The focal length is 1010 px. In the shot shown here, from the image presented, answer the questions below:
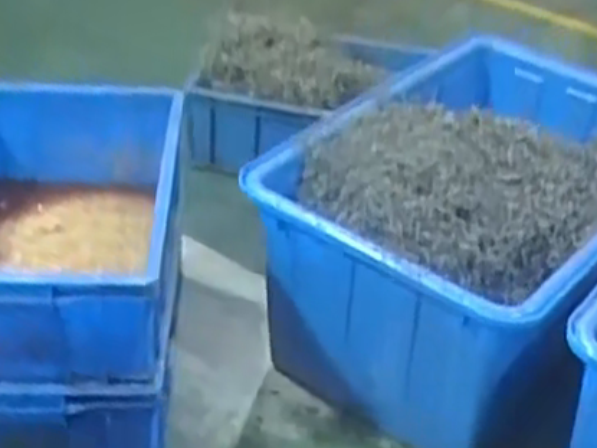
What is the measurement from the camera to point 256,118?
1.862 metres

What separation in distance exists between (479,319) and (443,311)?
4.6 cm

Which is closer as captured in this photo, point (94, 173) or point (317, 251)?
point (317, 251)

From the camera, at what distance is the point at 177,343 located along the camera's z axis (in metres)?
1.554

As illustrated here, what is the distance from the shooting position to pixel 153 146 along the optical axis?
1.577 meters

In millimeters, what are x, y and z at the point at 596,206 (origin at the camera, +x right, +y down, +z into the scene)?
(407, -24, 1367)

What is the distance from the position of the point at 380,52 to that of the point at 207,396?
0.833 meters

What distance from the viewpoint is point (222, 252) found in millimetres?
1759

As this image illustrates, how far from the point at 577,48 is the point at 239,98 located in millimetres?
872

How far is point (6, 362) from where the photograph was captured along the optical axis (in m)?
1.230

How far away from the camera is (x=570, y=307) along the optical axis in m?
1.234

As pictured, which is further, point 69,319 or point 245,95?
point 245,95

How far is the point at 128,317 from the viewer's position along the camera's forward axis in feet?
3.947

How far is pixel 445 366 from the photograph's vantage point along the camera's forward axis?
1.327 meters

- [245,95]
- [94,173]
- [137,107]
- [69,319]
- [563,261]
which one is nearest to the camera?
[69,319]

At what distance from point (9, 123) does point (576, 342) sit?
933 mm

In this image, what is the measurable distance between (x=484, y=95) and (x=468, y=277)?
0.565 metres

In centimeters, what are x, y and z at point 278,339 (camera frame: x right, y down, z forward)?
(-3.0, 17.1, 151.2)

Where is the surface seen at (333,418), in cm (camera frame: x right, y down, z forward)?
(5.1, 28.4, 148.5)

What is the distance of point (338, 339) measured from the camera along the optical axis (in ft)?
4.662

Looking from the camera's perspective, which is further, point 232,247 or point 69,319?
point 232,247

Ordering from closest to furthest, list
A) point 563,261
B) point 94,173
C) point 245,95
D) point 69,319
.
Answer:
point 69,319 → point 563,261 → point 94,173 → point 245,95

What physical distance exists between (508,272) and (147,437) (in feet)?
1.678
